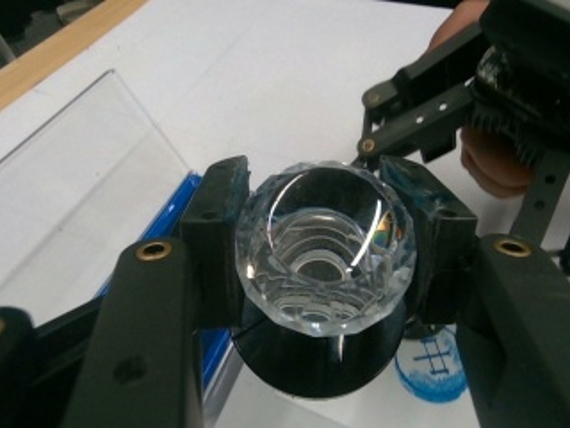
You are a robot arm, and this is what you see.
How far back from the lens is the crystal-topped stamp at <326, 243>? The crystal-topped stamp at <326, 243> sits about 9.4 cm away.
Range to the spot at pixel <512, 152>? Looks like 17.9 cm.
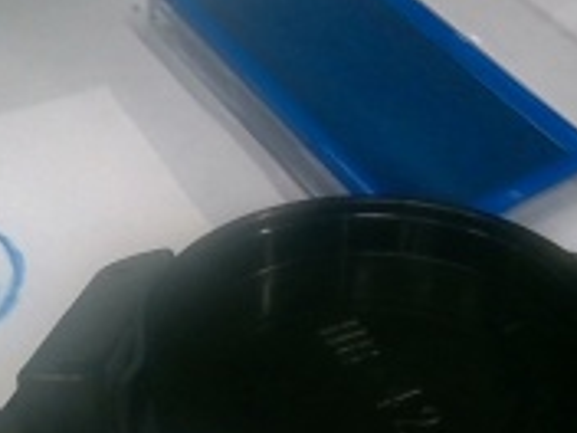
How far back from the lens is the spot at pixel <408, 116>? The spot at pixel <408, 116> sits about 22.2 cm away.
Range to the spot at pixel <122, 273>? Looks like 9.7 cm.
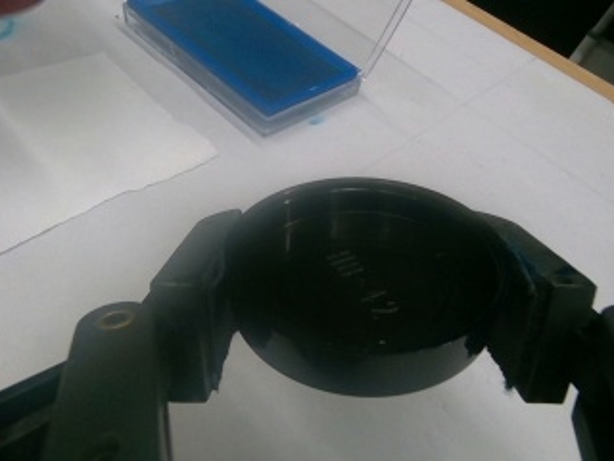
How far back from the lens is the spot at pixel <22, 20>? The spot at pixel <22, 20> sits about 25.6 cm away.
Range to the black round cap at <365, 279>? Looks like 10.5 cm.
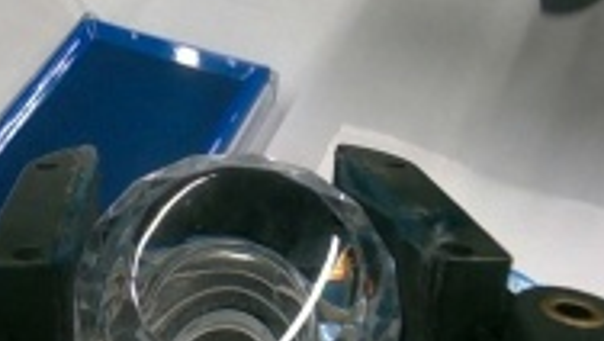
How far back from the lens is the spot at pixel <515, 49>? The spot at pixel <515, 49> sits about 30.9 cm away.
Range to the spot at pixel <268, 239>? Looks like 10.2 cm.
